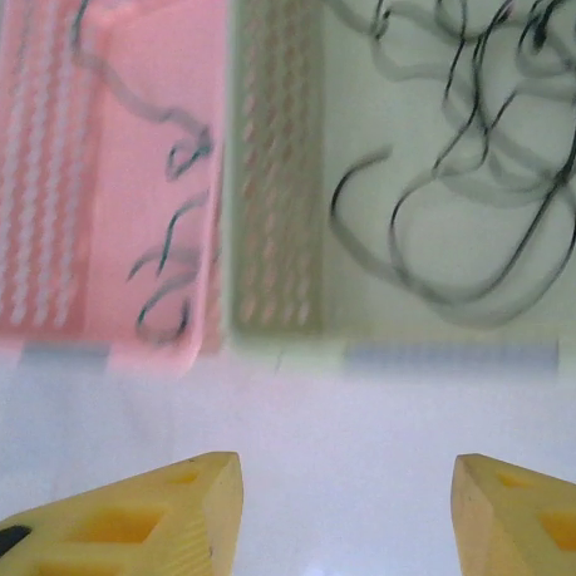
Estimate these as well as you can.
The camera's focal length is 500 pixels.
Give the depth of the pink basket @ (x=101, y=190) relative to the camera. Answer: Somewhere near 40.5 cm.
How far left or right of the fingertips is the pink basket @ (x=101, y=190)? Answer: Roughly 20.2 cm left.
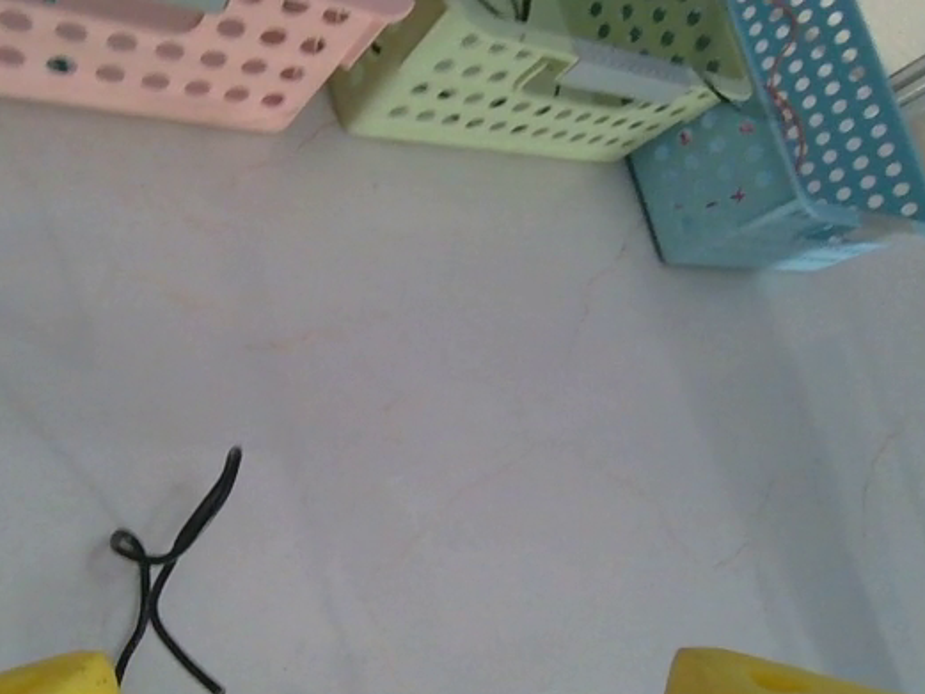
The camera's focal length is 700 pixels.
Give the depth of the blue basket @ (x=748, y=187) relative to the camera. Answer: Somewhere near 35.6 cm.
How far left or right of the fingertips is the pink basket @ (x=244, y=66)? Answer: Roughly 4.9 cm left.
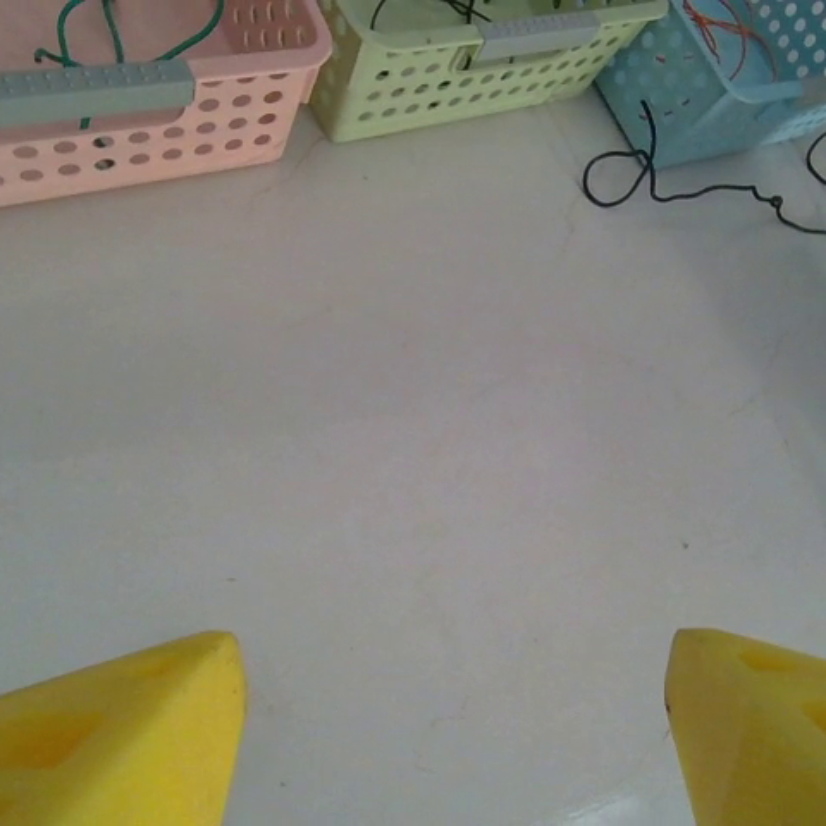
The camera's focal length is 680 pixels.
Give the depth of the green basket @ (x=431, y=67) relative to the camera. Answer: Somewhere near 33.7 cm.
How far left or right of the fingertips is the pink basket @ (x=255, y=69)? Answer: Roughly 7.9 cm left.
